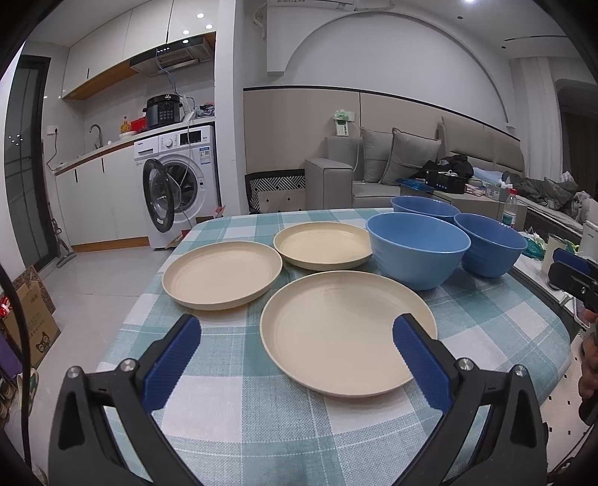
From where the camera sits, does the sofa at 329,181 lie nearer than the table at 261,422?

No

From where the camera sits, does pixel 296,205 lie nearer than pixel 150,257?

No

From where the camera sits, does pixel 140,286 lie nearer than pixel 207,224?

No

From where the camera sits, does pixel 133,109 lie nearer than pixel 468,207?

No

Depth estimate for pixel 145,100, please. Tell me briefly.

1.50 meters or so.

